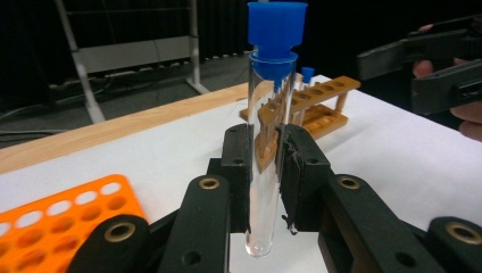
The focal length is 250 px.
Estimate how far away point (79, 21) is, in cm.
157.1
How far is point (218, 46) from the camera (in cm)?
249.4
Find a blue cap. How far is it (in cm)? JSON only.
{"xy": [276, 17], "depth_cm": 5.6}
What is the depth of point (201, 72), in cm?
225.6
